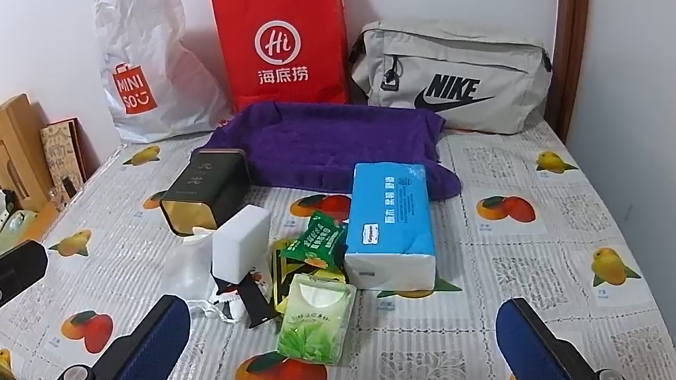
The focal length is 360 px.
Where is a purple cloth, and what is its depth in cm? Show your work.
Position in the image: (311, 147)
Edge pixels: (209, 139), (437, 155)
Size in pixels = sqrt((437 - 209)^2 + (155 - 139)^2) = 229 px
Physical size ≈ 36.1 cm
Depth = focal length * physical size / size in pixels = 360 * 36.1 / 229 = 56.8 cm
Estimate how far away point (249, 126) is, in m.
0.647
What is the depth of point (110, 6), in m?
0.466
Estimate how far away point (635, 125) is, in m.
0.492
